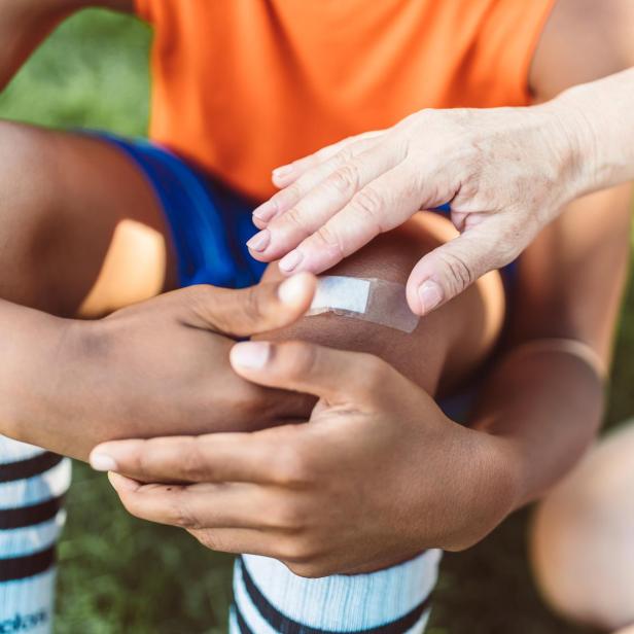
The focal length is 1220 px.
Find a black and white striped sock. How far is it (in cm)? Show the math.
Pixel: (332, 599)
Edge pixels: (236, 601), (429, 597)
Span in the image = sqrt((429 - 236)^2 + (601 - 597)^2) = 193 px
Real span: about 8.5 cm
Distance = focal length * real span / span in the image = 1220 * 8.5 / 193 = 53.7 cm
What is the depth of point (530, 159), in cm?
53.5
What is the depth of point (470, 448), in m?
0.513
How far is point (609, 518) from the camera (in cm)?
69.7
